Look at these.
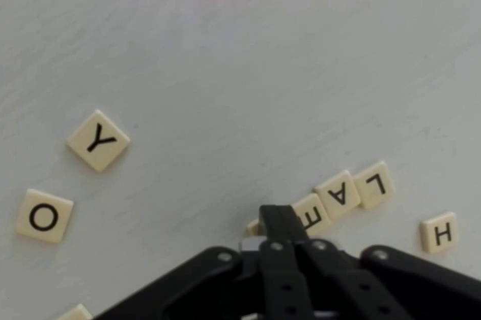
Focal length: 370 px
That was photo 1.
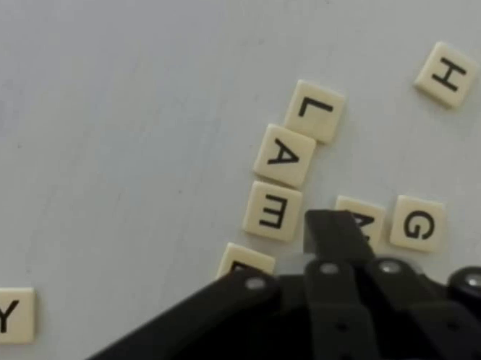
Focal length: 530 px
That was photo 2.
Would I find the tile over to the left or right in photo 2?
right
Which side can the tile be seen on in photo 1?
left
